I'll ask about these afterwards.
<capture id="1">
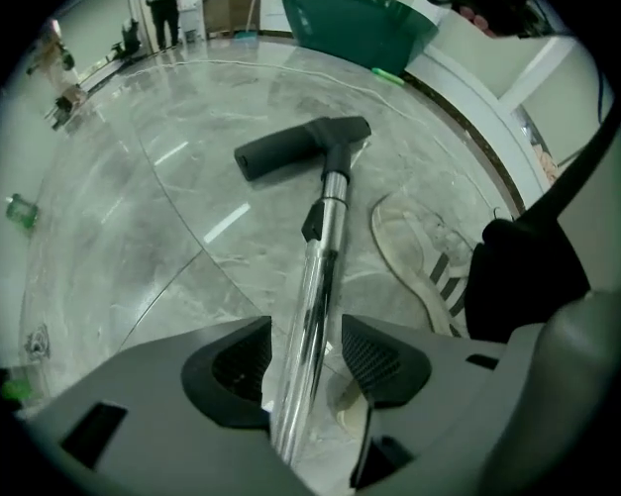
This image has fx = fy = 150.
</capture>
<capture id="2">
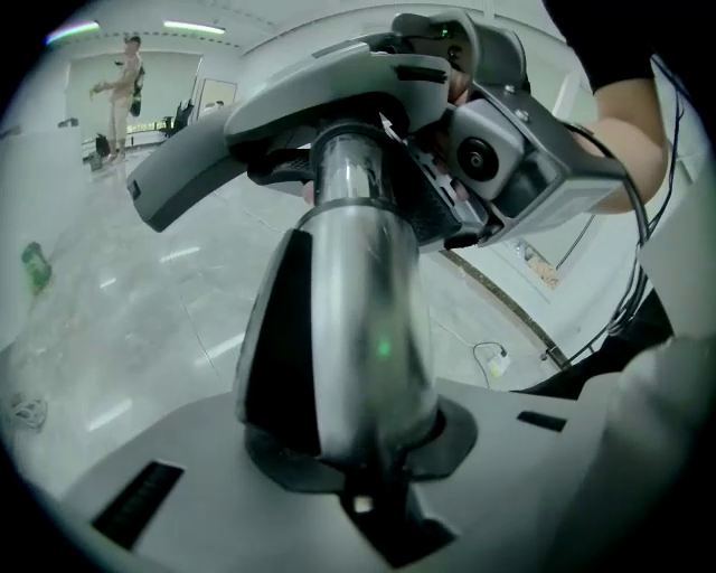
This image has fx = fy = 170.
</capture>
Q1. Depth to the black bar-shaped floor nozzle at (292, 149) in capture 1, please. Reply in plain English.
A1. The black bar-shaped floor nozzle at (292, 149) in capture 1 appears at a camera distance of 0.183 m.

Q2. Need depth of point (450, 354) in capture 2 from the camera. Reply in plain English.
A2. The z-distance from the camera to point (450, 354) in capture 2 is 0.624 m.

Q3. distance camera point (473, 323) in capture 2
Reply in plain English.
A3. The depth of point (473, 323) in capture 2 is 0.871 m.

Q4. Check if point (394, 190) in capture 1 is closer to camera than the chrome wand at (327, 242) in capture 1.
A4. no

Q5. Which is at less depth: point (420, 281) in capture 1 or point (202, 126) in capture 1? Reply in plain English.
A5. Comparing point (420, 281) in capture 1 with point (202, 126) in capture 1, the nearer to the camera is point (420, 281) in capture 1.

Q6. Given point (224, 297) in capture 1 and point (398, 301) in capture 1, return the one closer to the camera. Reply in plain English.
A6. In the depth comparison of point (224, 297) in capture 1 and point (398, 301) in capture 1, the closer one is point (224, 297) in capture 1.

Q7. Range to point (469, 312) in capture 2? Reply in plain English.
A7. Measured from the camera, point (469, 312) in capture 2 is 0.944 m away.

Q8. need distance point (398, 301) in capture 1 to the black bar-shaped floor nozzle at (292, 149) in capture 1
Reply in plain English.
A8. The black bar-shaped floor nozzle at (292, 149) in capture 1 lies at a distance from point (398, 301) in capture 1 of about 0.259 m.

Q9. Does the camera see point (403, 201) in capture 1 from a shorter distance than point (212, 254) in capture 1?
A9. no

